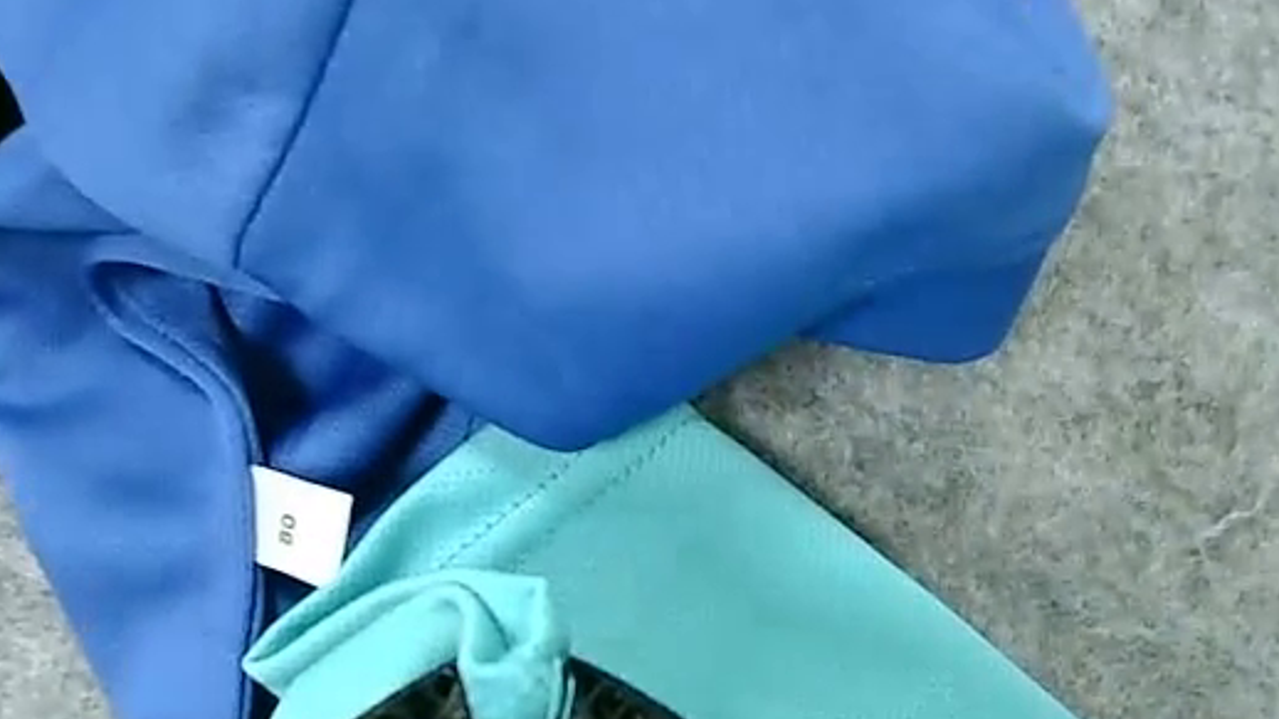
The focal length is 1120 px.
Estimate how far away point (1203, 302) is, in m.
0.183
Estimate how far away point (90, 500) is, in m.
0.159
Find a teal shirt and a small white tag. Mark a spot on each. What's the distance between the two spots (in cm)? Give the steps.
Teal shirt: pixel (655, 557), depth ≈ 15.5 cm
Small white tag: pixel (304, 520), depth ≈ 15.0 cm
Difference across the image ≈ 4.8 cm
Depth difference = 15.5 - 15.0 = 0.5 cm
Straight-line distance = sqrt(difference across the image^2 + depth difference^2) = sqrt(4.8^2 + 0.5^2) = 4.8 cm
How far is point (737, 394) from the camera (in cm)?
18.1
